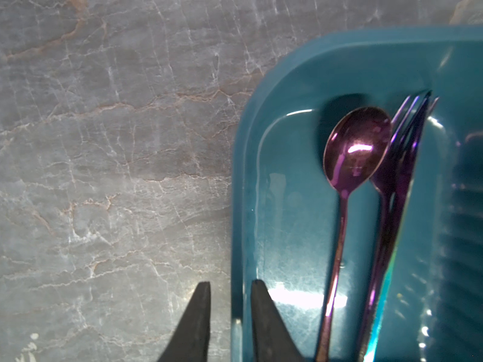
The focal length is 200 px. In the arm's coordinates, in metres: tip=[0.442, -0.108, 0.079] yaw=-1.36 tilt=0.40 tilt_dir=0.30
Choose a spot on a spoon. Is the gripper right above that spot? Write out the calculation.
Spoon: pixel (359, 141)
Going straight down, the gripper lands at: (227, 241)
Error right in the image ≈ 0.081 m
Error up in the image ≈ 0.070 m
Image right, in the arm's axes = (cos(yaw), sin(yaw)) = (cos(-1.36), sin(-1.36)) = (0.209, -0.978)
Image up, in the arm's axes = (-sin(yaw), cos(yaw)) = (0.978, 0.209)
Move = error right · image right + error up · image up = 0.081 · (0.209, -0.978) + 0.070 · (0.978, 0.209) = (0.085, -0.065) m
Goal = tip + move = (0.442, -0.108) + (0.085, -0.065) = (0.527, -0.173) m
Length of the move = √(0.085² + (-0.065)²) = 0.107 m
Lined up (within 0.02 m)? 0.107 ≥ 0.02, so no
